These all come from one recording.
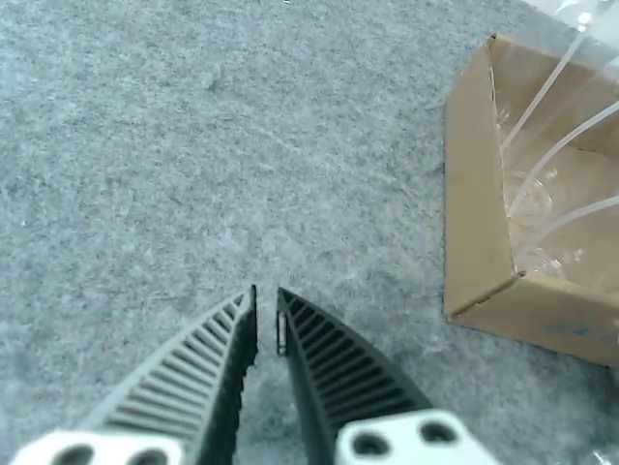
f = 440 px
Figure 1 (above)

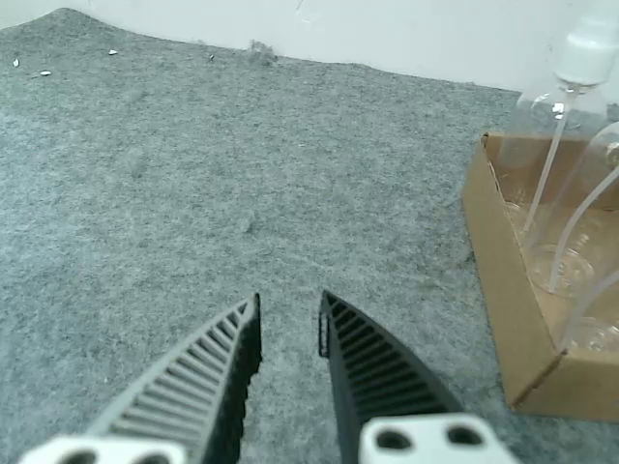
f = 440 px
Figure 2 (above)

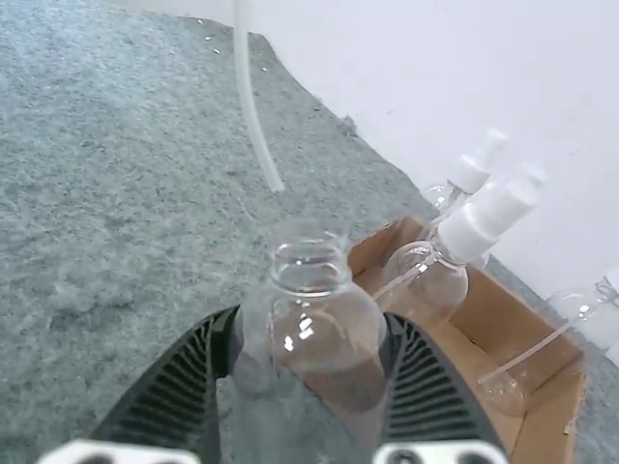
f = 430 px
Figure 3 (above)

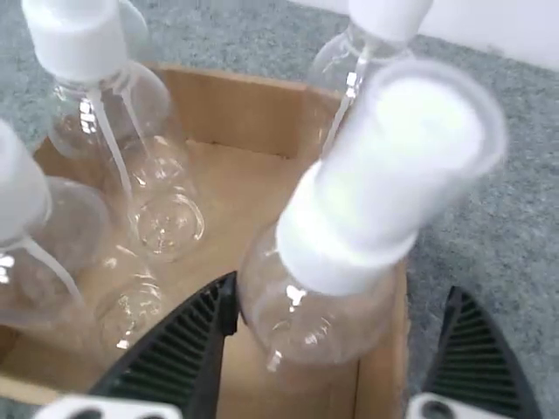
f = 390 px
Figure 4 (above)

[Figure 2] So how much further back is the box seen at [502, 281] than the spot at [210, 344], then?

0.154 metres

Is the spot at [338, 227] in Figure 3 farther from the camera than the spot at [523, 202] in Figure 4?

yep

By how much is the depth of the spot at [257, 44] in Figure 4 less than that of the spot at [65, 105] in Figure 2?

0.066 metres

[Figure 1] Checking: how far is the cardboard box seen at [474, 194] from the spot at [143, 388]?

0.180 metres

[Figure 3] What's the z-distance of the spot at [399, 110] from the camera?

0.473 metres

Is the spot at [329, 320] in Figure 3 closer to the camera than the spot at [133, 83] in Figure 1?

yep

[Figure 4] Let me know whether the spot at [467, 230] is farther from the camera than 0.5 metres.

nope

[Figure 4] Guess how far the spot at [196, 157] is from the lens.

0.277 metres

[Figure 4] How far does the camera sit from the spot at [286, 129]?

0.259 metres

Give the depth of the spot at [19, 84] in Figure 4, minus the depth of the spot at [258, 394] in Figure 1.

0.138 metres

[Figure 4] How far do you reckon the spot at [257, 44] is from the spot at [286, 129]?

0.150 metres

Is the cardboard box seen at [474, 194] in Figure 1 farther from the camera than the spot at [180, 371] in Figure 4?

yep

